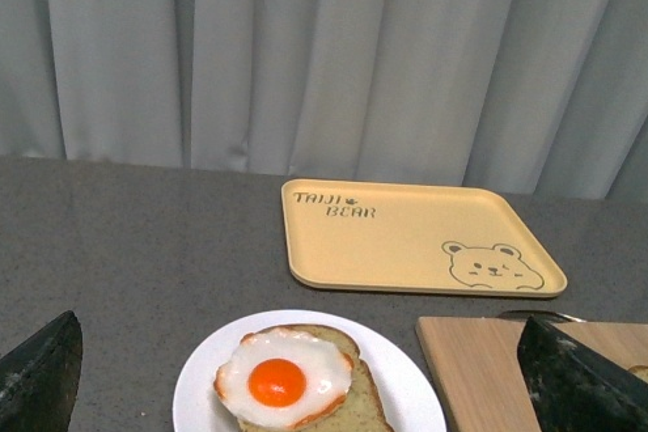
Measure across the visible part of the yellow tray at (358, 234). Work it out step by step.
Actual size ~ 31.0 cm
Edge pixels: (286, 232), (540, 244)
Size in pixels = sqrt((540 - 286)**2 + (244 - 232)**2) = 254 px
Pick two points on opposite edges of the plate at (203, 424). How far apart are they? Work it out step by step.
Actual size ~ 19.5 cm
Edge pixels: (174, 426), (445, 426)
Size in pixels = 445 - 174 = 271 px
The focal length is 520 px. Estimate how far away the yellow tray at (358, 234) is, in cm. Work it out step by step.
Distance from the camera = focal length * actual size / size in pixels = 520 * 31.0 / 254 = 63.5 cm
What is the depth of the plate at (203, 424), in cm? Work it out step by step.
Distance from the camera = focal length * actual size / size in pixels = 520 * 19.5 / 271 = 37.4 cm
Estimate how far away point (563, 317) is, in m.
0.532
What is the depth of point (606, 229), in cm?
69.3
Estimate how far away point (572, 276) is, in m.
0.598
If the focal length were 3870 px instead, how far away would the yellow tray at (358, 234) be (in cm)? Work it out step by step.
Distance from the camera = focal length * actual size / size in pixels = 3870 * 31.0 / 254 = 472.3 cm
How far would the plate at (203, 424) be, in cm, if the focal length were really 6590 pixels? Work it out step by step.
Distance from the camera = focal length * actual size / size in pixels = 6590 * 19.5 / 271 = 474.2 cm
